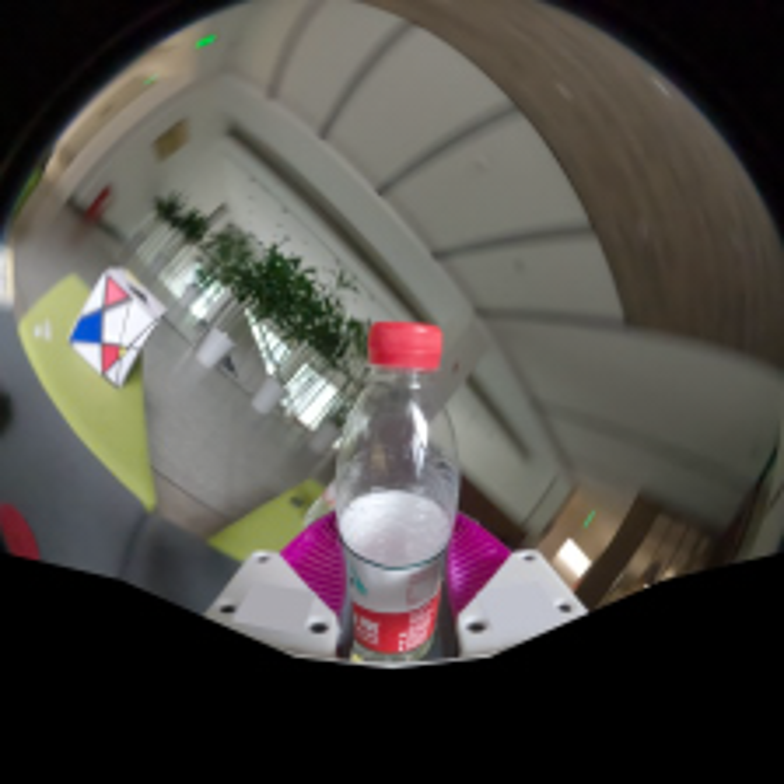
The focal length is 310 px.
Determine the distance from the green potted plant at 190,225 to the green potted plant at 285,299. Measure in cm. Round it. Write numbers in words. three hundred forty-nine centimetres
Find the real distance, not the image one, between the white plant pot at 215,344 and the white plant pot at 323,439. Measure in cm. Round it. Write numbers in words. one hundred eighty-six centimetres
